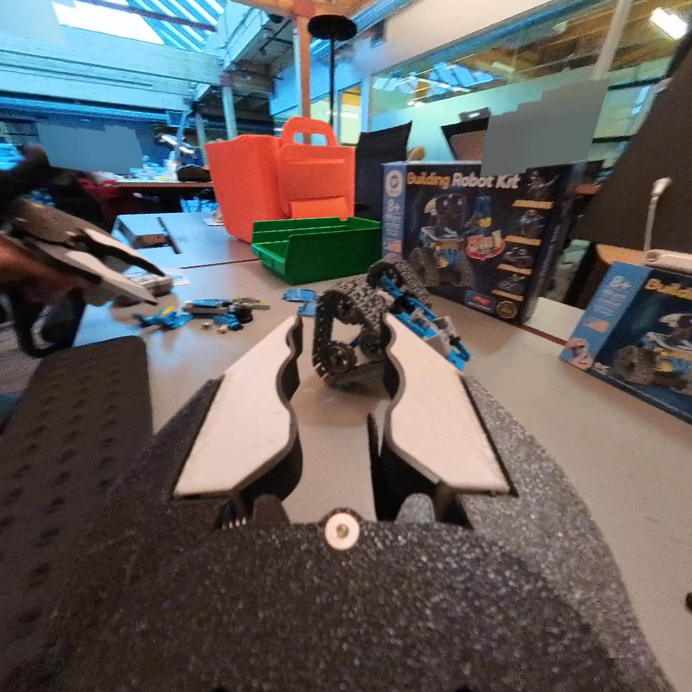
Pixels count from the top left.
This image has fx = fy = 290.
| camera-to-orange bag at (280, 180) distance (mm) | 692 |
| range offset the green bin at (314, 247) behind the printed kit box at (468, 239) (mm) | 108 |
| 3D dist the printed kit box at (468, 239) to the orange bag at (280, 180) (mm) | 470 |
| camera range to point (364, 508) (mm) | 202 |
| front-most of point (189, 222), point (605, 153) | point (189, 222) |
| depth at point (690, 354) (mm) | 281 |
| point (531, 54) depth from viewpoint (mm) | 3463 |
| point (497, 263) z-depth (mm) | 459 |
